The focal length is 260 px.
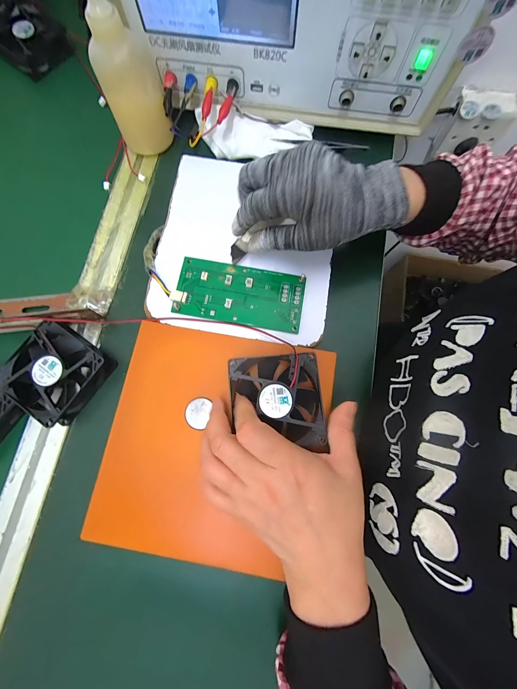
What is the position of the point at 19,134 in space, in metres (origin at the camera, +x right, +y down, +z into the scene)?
(-0.382, -0.337, 0.420)

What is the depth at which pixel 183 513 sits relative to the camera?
23.7 cm

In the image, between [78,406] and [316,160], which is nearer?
[316,160]

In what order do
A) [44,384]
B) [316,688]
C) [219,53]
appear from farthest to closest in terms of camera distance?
[219,53], [44,384], [316,688]

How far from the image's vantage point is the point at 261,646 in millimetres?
478

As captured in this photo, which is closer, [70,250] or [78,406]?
[78,406]

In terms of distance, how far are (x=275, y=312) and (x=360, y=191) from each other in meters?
0.13

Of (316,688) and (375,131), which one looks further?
(375,131)

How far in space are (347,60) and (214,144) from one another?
163 millimetres

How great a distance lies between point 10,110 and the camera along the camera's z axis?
40.6 centimetres

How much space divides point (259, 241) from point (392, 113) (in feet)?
0.79

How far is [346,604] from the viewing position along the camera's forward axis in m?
0.17

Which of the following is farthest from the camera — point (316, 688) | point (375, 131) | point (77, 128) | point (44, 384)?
point (77, 128)

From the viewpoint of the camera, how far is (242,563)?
0.23 m

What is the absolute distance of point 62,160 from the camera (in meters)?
0.46

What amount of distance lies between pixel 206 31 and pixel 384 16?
17.1cm

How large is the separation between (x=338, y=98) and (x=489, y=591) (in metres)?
0.45

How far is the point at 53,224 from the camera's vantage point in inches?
19.07

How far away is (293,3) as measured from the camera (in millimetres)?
240

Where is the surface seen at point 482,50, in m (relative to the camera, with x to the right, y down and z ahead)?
(0.208, -0.273, 0.244)

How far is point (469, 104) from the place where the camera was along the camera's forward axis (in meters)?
0.41

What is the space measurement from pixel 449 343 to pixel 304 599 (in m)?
0.21

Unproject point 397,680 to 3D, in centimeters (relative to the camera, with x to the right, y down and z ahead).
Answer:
(10.0, 24.2, 18.9)
